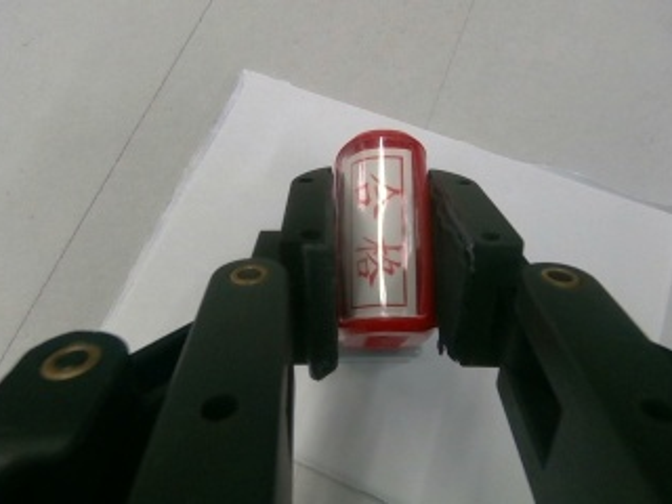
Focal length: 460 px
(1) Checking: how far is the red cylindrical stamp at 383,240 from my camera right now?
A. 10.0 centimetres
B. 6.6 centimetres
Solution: A. 10.0 centimetres
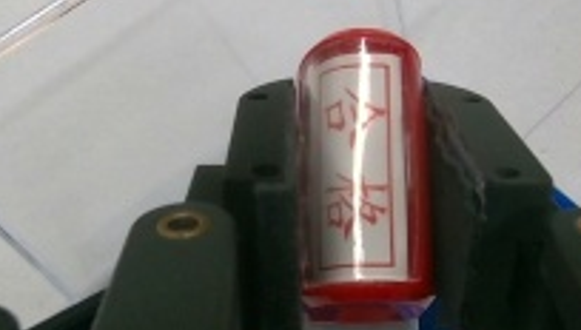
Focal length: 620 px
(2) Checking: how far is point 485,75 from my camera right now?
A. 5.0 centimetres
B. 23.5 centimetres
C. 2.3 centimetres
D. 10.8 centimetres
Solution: B. 23.5 centimetres
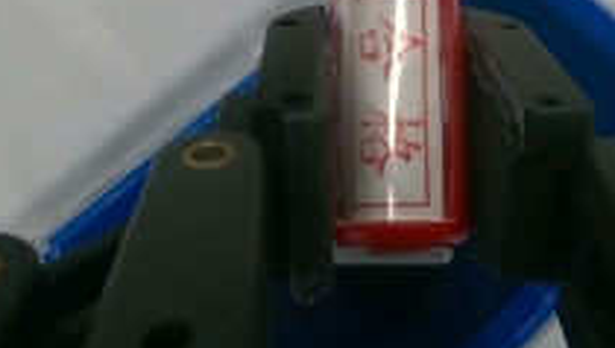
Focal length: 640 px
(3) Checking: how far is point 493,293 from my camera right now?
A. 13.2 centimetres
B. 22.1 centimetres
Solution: A. 13.2 centimetres
